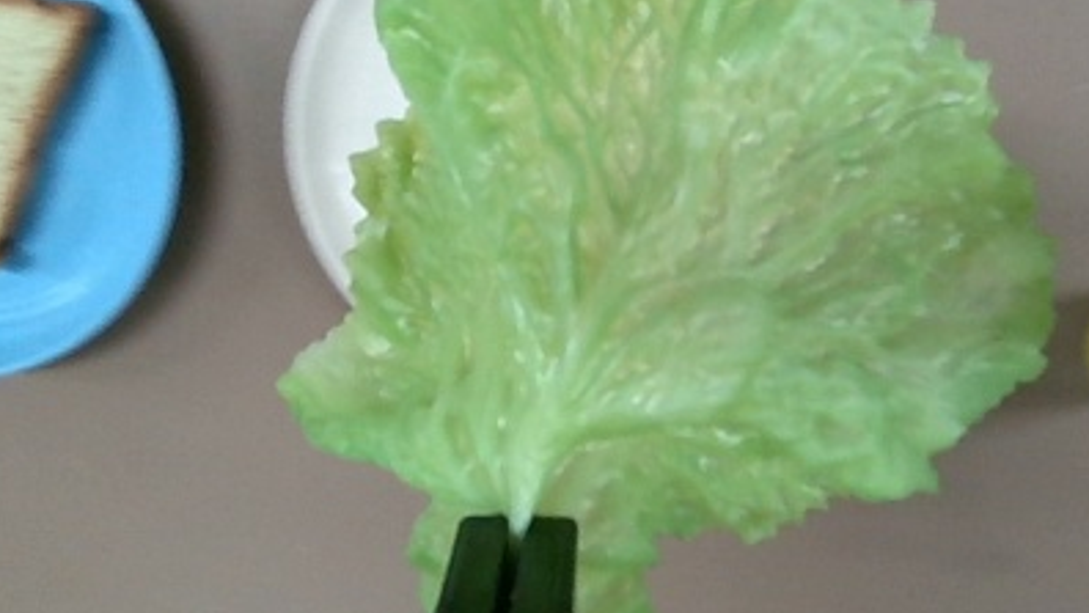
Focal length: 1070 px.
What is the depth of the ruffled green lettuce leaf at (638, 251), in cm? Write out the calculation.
True span: about 10.0 cm
Edges: (356, 195), (1046, 333)
Span in pixels = sqrt((1046 - 356)^2 + (333 - 195)^2) = 704 px
Depth = focal length * true span / span in pixels = 1070 * 10.0 / 704 = 15.2 cm
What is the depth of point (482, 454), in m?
0.146
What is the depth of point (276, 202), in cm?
42.2
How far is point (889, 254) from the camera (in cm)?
14.7
